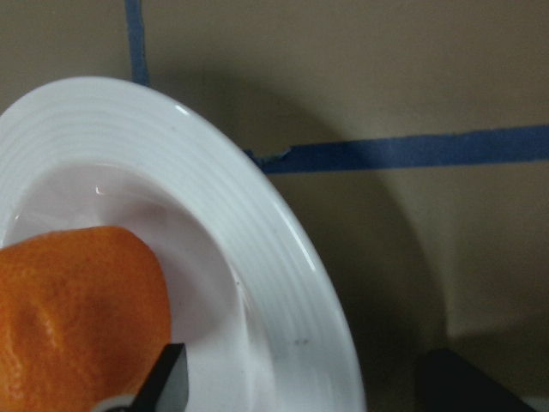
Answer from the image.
Between the spot at (63, 101) and the spot at (470, 355), which is at greater depth? Reply in plain English. The spot at (63, 101) is more distant.
I'd like to know how much farther the spot at (176, 79) is than the spot at (348, 206) from where the camera is. Reply in plain English. My estimate is 2.8 centimetres.
Give the range difference of the spot at (56, 74) relative to the spot at (443, 375). Reply in plain English. That's about 7.2 centimetres.
What's the distance to the spot at (290, 346) from the camera position? Reply in plain English. The depth is 12.1 centimetres.
Please estimate how far the spot at (56, 74) lies from the spot at (176, 79). Reply in plain English. It comes to 8.1 centimetres.
What's the as-the-crow-flies distance from the spot at (290, 346) to the spot at (348, 206)? Reply in plain English. Just about 5.0 centimetres.
